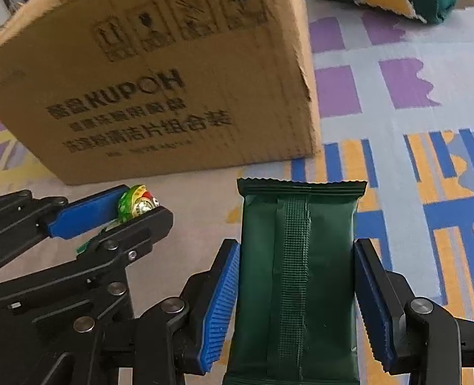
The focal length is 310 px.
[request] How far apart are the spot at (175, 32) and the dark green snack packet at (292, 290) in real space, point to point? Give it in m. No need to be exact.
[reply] 0.12 metres.
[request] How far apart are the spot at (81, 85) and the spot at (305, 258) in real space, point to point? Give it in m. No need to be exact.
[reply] 0.15 metres.
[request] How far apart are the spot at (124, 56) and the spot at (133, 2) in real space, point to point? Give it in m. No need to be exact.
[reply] 0.03 metres.
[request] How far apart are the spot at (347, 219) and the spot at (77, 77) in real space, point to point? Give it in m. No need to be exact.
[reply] 0.16 metres.
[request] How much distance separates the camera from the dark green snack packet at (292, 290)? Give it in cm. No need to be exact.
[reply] 11 centimetres.
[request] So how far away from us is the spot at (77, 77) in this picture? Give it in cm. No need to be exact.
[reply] 15 centimetres.
